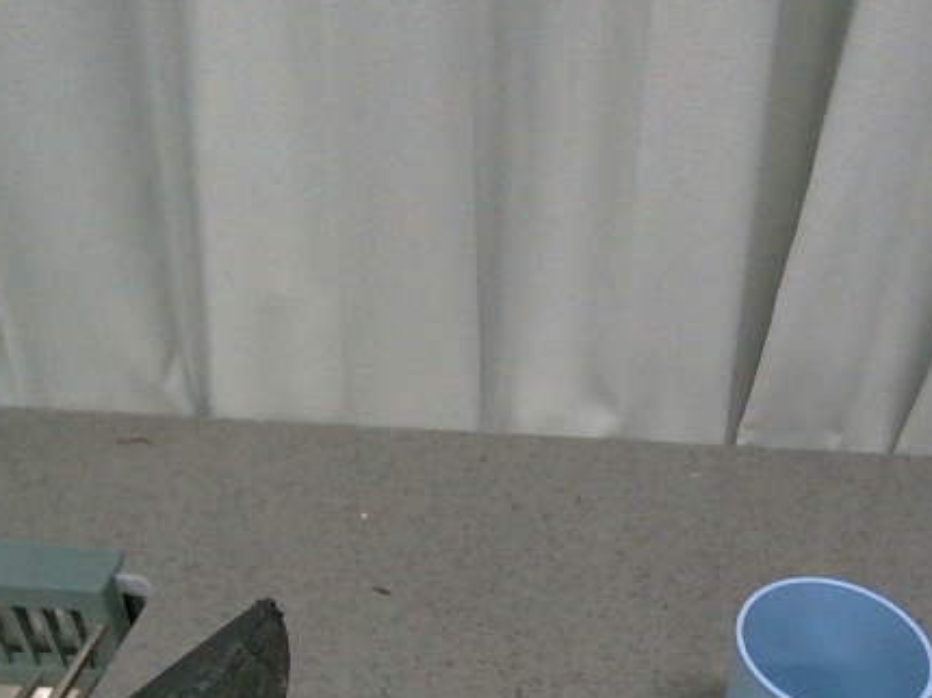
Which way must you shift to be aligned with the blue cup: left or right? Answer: right
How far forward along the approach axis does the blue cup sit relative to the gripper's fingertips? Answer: 21.7 cm
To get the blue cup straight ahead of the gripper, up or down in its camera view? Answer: down
